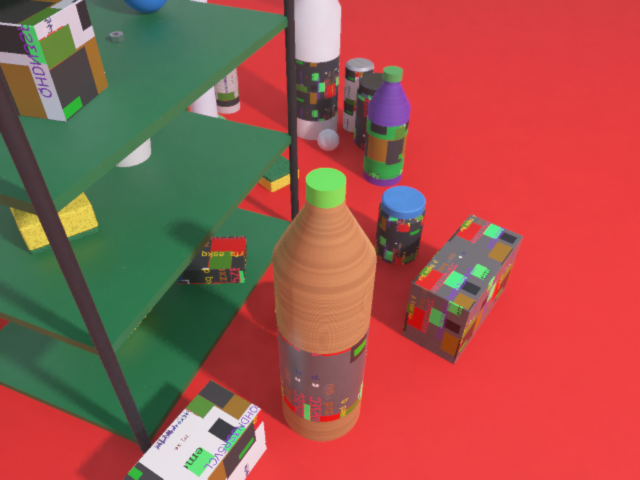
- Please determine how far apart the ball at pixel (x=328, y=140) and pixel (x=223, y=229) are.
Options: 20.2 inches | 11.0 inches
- 11.0 inches
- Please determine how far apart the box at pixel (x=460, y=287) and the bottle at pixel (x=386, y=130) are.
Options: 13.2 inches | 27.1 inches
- 13.2 inches
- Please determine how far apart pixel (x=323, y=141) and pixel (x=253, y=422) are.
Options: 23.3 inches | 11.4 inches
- 23.3 inches
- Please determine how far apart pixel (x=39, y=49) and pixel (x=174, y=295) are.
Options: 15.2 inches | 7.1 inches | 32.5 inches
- 15.2 inches
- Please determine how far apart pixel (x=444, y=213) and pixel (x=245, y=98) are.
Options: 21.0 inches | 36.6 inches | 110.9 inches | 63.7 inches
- 21.0 inches
